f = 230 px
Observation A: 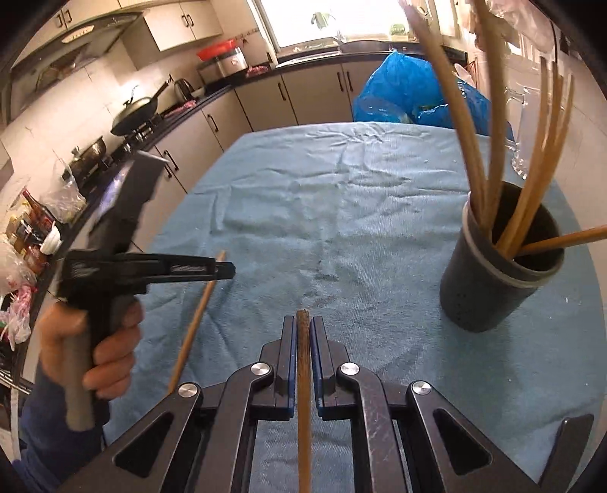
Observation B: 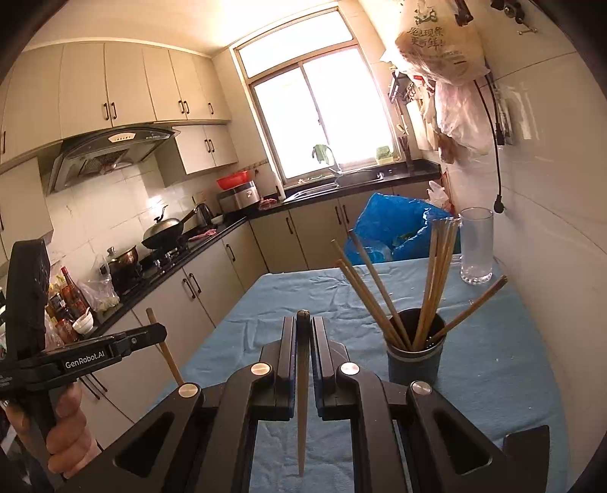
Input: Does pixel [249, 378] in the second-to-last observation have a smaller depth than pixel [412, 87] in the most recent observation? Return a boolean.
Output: true
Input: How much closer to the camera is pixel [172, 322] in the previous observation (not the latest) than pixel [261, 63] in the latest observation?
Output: 141.9 centimetres
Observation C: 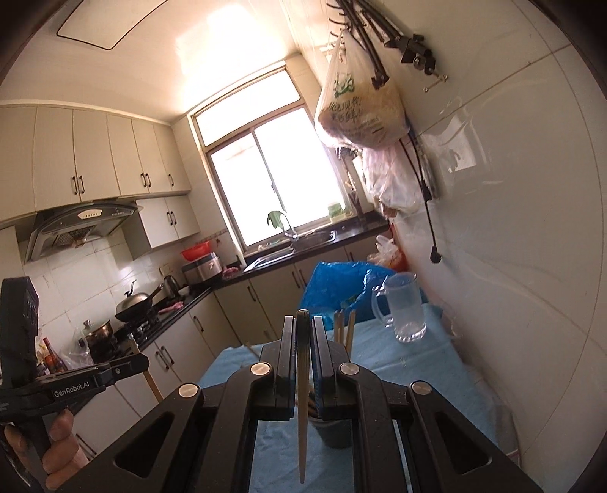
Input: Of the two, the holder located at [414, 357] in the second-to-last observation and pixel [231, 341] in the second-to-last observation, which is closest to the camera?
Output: the holder located at [414, 357] in the second-to-last observation
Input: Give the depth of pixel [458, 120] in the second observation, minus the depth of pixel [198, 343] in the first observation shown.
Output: 23.9 centimetres
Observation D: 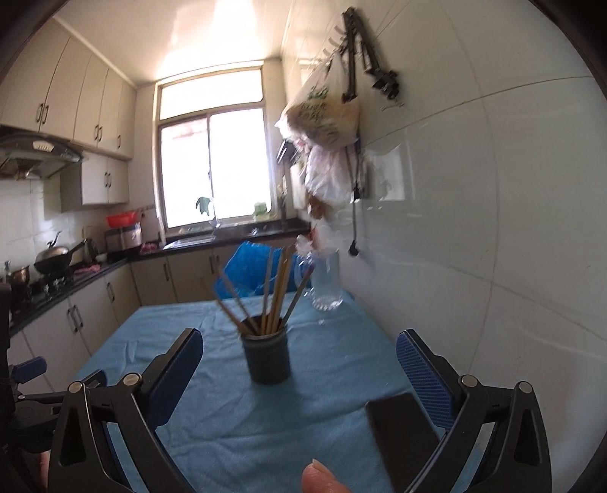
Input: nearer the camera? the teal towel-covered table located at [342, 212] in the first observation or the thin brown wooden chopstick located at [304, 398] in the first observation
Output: the thin brown wooden chopstick
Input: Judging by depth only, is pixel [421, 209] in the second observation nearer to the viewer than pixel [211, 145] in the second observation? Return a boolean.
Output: true
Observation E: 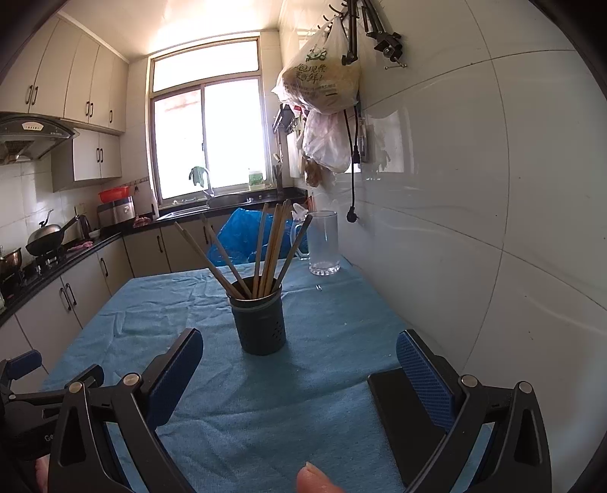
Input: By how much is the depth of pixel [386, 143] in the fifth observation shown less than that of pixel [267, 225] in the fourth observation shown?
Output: 158.5 centimetres
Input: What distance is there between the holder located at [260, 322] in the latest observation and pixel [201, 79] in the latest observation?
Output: 243.3 centimetres
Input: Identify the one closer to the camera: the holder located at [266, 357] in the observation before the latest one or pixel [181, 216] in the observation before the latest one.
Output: the holder located at [266, 357] in the observation before the latest one
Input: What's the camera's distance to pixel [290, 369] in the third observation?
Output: 8.2 centimetres
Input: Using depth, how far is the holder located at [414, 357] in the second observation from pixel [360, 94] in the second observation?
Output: 211.1 centimetres
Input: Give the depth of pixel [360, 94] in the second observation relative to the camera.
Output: 158.4 centimetres
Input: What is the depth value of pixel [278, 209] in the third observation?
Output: 219.9 centimetres
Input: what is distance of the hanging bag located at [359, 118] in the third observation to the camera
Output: 47.2 centimetres
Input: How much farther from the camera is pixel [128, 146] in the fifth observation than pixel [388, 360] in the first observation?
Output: 141.9 centimetres
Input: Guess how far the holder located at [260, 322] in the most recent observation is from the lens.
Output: 31.2 centimetres
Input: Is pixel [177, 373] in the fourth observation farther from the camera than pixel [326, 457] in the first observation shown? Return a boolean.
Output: false
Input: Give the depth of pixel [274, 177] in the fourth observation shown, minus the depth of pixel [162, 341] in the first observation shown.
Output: 182.3 centimetres
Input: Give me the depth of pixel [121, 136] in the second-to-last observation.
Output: 143.9 centimetres
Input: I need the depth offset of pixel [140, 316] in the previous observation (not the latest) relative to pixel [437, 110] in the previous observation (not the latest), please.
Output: 29.3 centimetres
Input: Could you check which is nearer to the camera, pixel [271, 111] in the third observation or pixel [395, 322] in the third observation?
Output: pixel [395, 322] in the third observation
